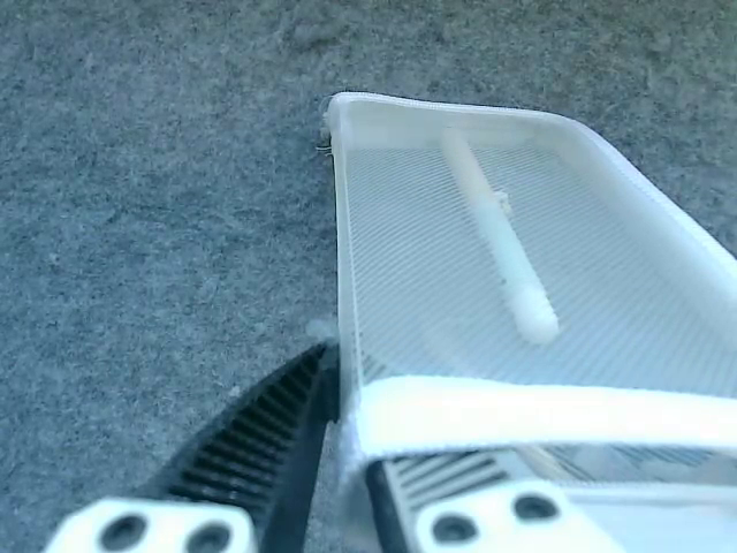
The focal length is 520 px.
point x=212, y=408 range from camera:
0.250 m
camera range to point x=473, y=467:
0.084 m
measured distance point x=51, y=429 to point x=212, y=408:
0.078 m
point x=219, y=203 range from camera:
0.274 m
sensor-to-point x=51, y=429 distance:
0.250 m
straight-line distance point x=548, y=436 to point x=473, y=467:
0.020 m
